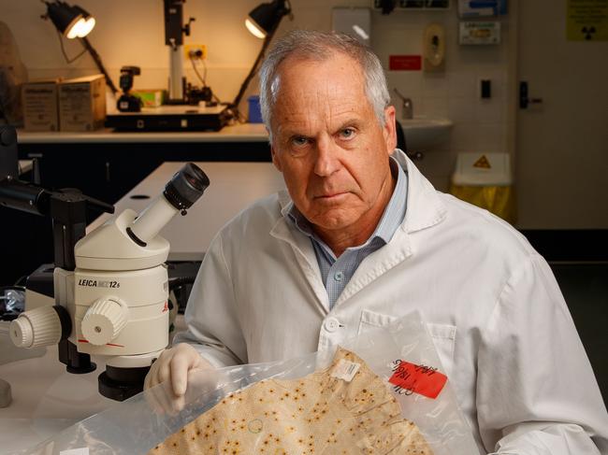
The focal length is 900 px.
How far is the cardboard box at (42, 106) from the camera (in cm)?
525.0
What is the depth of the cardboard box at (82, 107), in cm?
523.8
